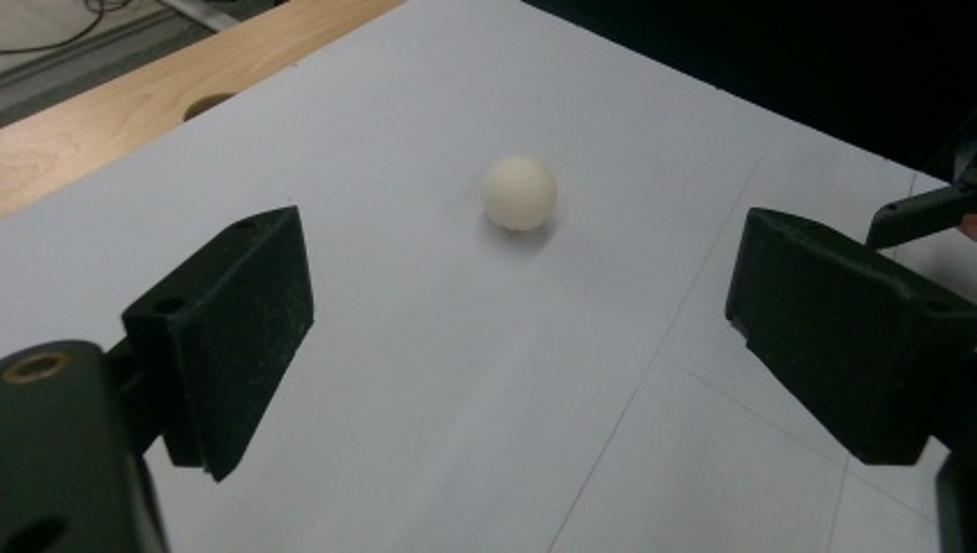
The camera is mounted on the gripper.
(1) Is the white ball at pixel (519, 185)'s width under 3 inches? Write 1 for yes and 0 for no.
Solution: 1
